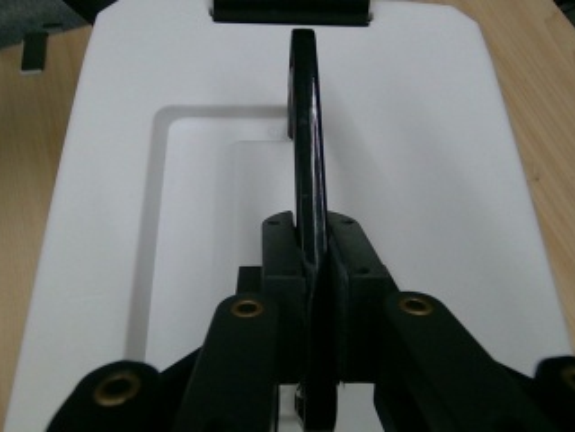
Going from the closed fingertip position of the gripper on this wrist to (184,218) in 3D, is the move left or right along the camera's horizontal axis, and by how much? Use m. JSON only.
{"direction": "left", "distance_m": 0.048}

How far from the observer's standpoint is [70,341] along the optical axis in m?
0.11

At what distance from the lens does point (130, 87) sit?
168 millimetres

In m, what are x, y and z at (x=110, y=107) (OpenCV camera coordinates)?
(-0.076, -0.046, 0.164)

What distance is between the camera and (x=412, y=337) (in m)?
0.06

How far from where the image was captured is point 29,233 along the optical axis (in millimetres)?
311

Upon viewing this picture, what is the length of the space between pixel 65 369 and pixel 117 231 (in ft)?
0.16

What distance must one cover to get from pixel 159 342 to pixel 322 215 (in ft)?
0.26

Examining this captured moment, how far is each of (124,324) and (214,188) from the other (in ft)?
0.22

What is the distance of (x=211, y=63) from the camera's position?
0.17 m

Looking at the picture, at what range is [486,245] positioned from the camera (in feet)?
0.52

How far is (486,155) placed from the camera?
0.578 ft

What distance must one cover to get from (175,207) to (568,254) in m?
0.31

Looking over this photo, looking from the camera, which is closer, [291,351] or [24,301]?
[291,351]

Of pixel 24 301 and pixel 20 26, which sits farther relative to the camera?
pixel 20 26

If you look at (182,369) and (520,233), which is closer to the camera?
(182,369)

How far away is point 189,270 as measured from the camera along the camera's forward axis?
14.9cm

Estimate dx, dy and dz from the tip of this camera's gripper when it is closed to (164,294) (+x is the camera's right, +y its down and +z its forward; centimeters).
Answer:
(-5.1, 2.3, 3.1)

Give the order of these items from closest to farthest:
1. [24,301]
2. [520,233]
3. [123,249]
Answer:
[123,249], [520,233], [24,301]

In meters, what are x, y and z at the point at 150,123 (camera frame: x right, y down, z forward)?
(-0.058, -0.039, 0.164)

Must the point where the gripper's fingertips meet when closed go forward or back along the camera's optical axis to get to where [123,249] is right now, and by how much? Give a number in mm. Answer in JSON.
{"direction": "forward", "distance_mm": 23}

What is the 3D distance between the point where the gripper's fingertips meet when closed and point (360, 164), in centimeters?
7.0

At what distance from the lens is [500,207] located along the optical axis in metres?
0.17

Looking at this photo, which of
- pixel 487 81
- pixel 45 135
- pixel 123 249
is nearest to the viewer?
pixel 123 249

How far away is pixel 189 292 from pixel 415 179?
0.10 m

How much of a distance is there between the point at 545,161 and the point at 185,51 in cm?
31.9

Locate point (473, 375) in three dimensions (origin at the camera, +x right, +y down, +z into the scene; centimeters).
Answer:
(2.6, 2.2, 5.6)
